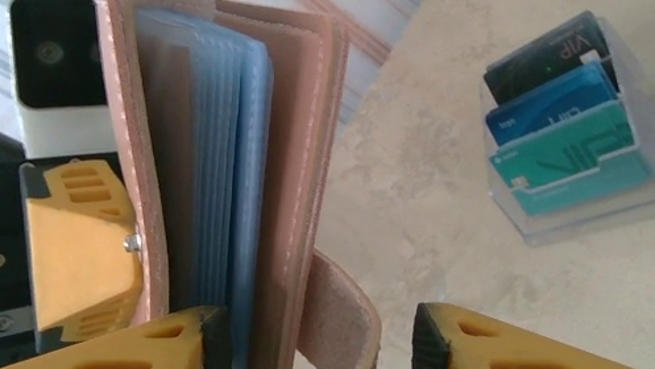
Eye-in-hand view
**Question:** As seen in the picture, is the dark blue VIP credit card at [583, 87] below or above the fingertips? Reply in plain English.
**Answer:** The dark blue VIP credit card at [583, 87] appears above the fingertips in the picture.

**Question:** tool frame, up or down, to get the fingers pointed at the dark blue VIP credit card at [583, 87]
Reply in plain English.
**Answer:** Go down.

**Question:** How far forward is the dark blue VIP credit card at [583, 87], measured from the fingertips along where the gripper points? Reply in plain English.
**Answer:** 249mm in the pointing direction.

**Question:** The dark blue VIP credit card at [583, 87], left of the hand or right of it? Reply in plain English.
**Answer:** The answer is right.

